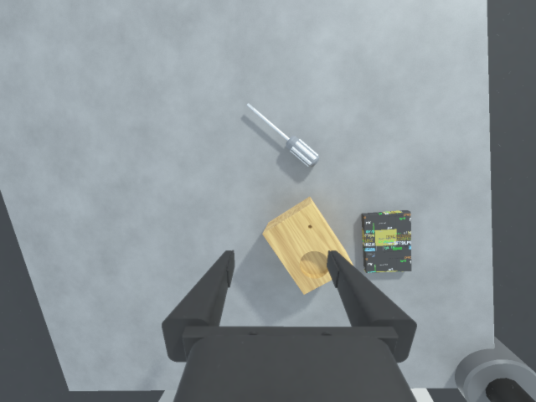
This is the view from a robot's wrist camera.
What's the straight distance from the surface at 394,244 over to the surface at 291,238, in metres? 0.137
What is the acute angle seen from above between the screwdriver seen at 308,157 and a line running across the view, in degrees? 40
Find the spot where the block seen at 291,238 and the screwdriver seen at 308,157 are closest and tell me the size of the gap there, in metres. 0.039
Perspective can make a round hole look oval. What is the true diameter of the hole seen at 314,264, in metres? 0.034
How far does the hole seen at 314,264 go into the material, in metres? 0.010
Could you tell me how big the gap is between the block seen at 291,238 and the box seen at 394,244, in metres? 0.023
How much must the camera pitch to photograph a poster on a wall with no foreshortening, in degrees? 78
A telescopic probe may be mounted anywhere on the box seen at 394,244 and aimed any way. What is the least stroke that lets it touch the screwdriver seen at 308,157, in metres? 0.089
